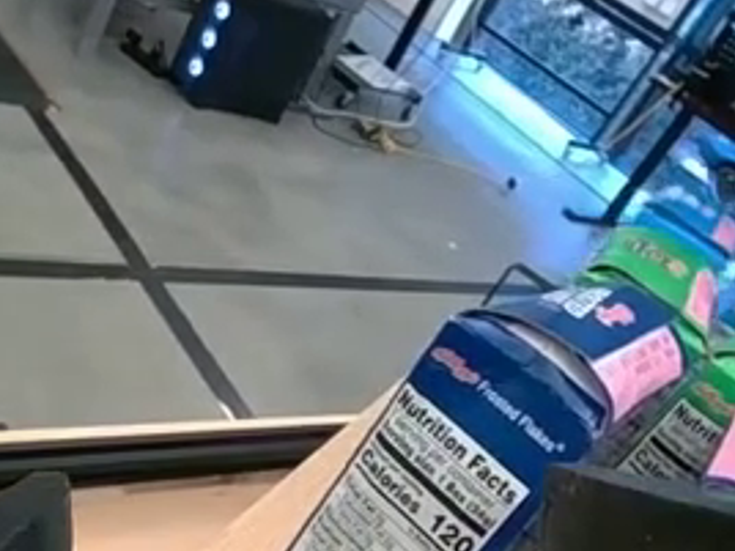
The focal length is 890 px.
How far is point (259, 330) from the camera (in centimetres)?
187.6

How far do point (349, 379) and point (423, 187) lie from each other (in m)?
1.305

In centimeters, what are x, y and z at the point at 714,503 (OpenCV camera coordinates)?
(3.1, 2.1, 8.6)

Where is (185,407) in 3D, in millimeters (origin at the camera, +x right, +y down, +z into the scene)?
(-336, 241, 1589)

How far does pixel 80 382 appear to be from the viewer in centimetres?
150.6

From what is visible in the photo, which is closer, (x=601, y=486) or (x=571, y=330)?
(x=601, y=486)

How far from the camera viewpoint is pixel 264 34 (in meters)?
2.488

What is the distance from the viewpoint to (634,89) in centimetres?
352.7

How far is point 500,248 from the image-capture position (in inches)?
117.32

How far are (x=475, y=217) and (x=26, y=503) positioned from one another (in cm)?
302.6

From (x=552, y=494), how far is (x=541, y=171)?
366.1cm

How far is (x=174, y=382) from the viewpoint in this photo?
5.355 ft

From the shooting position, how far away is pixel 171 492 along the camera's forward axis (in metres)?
0.455

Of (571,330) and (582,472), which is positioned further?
(571,330)

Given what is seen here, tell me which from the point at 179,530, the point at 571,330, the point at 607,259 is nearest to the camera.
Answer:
the point at 571,330

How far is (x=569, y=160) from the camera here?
3.657 metres

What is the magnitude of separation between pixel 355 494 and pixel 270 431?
1.001ft

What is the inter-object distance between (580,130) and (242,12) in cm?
167.4

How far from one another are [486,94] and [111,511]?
349.6 centimetres

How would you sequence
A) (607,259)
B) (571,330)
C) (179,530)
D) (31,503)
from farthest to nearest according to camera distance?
(179,530)
(607,259)
(571,330)
(31,503)

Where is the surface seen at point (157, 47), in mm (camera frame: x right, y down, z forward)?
(-633, -678, 2655)

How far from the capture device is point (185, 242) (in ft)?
6.622
